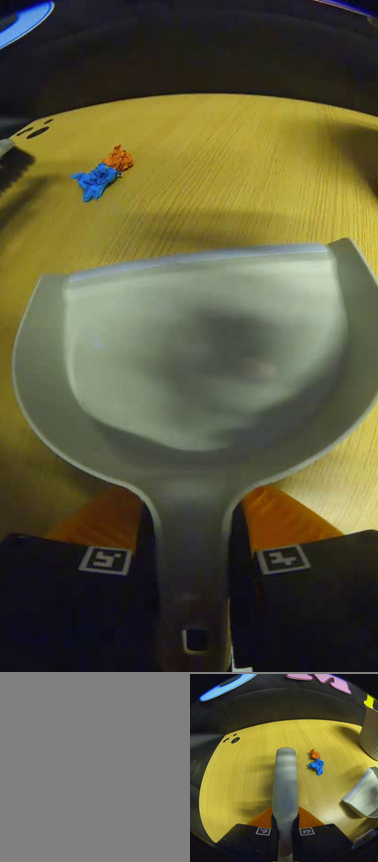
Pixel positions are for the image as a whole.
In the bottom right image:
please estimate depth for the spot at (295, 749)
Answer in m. About 0.265 m.
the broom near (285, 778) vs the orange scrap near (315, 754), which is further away The orange scrap.
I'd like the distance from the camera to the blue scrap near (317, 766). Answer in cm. About 20.7 cm.
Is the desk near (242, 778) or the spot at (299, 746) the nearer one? The desk near (242, 778).
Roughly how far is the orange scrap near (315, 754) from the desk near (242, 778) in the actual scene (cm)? About 22.6 cm.
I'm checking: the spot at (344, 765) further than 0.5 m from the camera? No.
